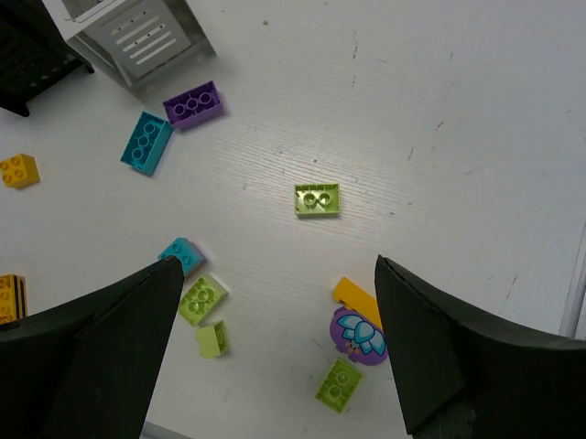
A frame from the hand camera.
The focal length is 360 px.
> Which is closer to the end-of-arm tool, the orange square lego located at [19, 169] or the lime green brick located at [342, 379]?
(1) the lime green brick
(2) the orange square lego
1
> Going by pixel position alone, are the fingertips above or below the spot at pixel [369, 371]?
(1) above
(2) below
1
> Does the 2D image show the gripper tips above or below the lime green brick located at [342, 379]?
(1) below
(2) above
2
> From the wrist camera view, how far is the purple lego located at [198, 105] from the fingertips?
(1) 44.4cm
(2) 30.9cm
2
